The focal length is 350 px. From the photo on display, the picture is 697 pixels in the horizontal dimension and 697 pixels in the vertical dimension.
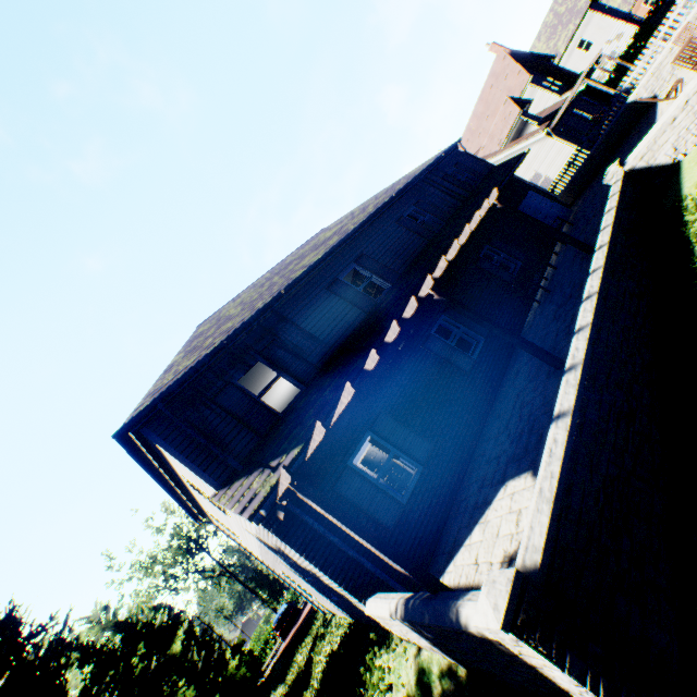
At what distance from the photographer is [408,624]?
5000 millimetres

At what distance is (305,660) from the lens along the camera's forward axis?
14.0 meters

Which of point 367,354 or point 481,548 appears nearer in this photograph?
point 481,548

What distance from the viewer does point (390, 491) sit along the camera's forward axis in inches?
314

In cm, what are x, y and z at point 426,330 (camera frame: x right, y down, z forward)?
(247, -57, 1105)

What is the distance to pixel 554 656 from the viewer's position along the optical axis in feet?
8.23

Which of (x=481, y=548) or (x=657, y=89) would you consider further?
(x=657, y=89)

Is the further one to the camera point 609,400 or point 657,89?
point 657,89

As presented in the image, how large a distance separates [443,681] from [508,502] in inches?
107

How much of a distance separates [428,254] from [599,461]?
397 inches

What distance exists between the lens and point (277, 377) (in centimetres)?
915

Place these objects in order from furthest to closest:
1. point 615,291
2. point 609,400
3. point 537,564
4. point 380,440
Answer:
point 380,440 > point 615,291 > point 609,400 > point 537,564

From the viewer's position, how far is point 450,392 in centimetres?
987

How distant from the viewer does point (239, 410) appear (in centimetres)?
838

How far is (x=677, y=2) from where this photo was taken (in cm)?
1427

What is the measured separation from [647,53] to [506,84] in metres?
19.5

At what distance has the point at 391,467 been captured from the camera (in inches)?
586

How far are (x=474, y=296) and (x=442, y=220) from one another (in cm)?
433

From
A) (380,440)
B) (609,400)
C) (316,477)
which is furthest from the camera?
(380,440)

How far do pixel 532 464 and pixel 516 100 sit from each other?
95.5ft

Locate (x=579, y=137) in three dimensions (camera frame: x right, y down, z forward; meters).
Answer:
(16.32, -14.86, 24.58)

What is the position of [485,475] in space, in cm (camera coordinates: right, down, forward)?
(288, 267, 733)

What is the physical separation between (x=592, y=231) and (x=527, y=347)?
6699 millimetres
